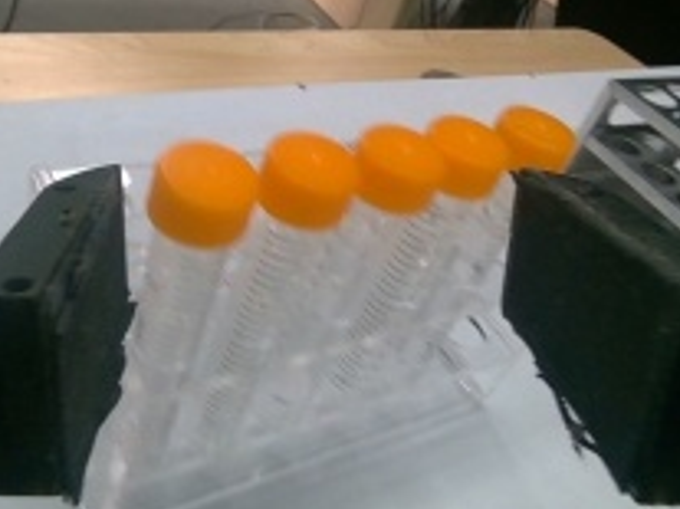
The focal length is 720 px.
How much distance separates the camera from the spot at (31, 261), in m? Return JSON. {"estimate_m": 0.074}
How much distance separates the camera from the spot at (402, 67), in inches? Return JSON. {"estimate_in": 20.6}
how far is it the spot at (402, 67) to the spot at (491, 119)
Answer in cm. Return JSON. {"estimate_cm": 9.6}
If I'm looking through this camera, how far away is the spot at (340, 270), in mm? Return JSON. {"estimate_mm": 176}
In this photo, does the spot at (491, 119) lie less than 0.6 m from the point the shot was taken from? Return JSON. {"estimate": true}
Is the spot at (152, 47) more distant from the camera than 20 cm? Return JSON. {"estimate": true}
